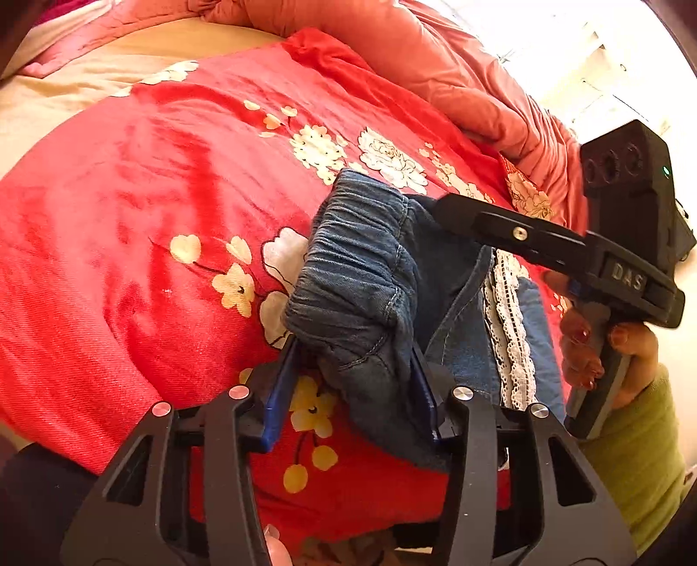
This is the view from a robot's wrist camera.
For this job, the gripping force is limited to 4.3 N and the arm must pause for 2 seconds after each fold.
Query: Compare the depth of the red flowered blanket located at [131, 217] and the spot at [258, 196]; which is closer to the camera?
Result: The red flowered blanket located at [131, 217]
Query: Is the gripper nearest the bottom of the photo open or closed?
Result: Open, with jaws apart
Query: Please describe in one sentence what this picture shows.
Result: Hand-held black grippers are handling a blue denim item with white lace trim above a red floral blanket, with a hand in a green sleeve holding the gripper on the right.
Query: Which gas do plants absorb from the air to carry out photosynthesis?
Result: Carbon dioxide
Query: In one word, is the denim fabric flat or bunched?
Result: Bunched
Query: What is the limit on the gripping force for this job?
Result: 4.3 N
